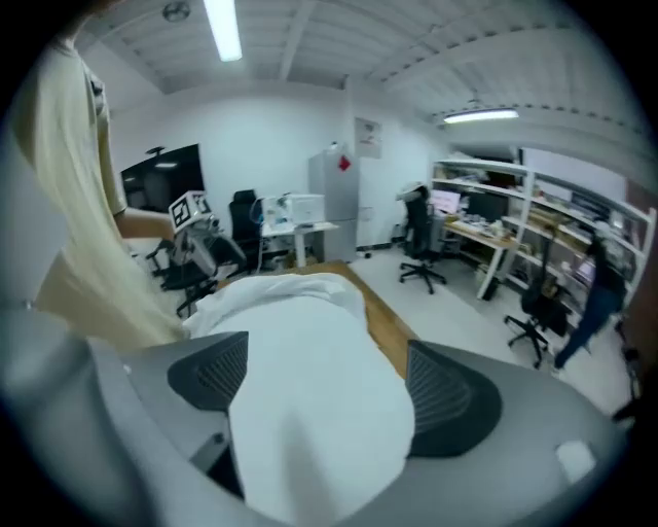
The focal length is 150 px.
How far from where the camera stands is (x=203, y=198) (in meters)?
0.256

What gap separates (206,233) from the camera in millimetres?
249

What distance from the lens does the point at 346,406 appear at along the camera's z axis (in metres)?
0.166

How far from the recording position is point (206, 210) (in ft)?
0.844

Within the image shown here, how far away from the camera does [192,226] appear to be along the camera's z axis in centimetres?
23.2

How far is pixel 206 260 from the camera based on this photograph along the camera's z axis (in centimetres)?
22.4

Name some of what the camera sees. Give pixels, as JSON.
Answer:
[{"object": "white rounded bulk", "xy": [308, 412]}]

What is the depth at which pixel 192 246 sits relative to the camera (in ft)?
0.711

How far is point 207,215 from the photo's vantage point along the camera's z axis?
0.256m
